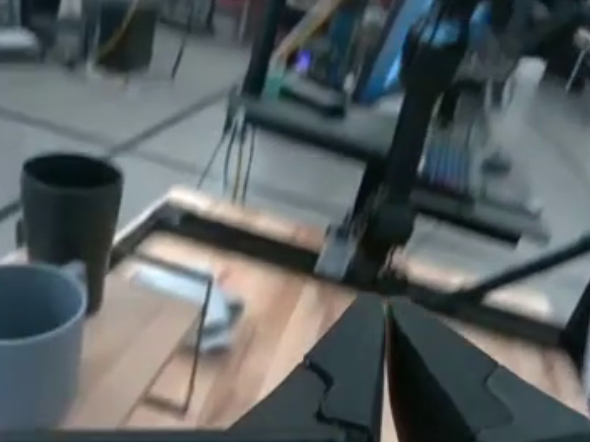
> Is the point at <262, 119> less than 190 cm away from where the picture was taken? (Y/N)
Y
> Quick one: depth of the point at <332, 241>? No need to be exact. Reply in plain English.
102 cm.
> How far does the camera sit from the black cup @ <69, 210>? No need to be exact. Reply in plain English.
Somewhere near 42 cm.
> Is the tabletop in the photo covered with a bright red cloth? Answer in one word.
No
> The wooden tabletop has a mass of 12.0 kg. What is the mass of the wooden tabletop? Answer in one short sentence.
The wooden tabletop has a mass of 12.0 kg.
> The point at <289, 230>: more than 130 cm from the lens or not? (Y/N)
N
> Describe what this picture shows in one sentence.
A blurry view over a dark gripper shows a wooden work surface with two cups at the left, a crumpled pale cloth-like item, and a dark metal frame with equipment behind it.
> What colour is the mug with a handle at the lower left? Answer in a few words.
Light blue-grey
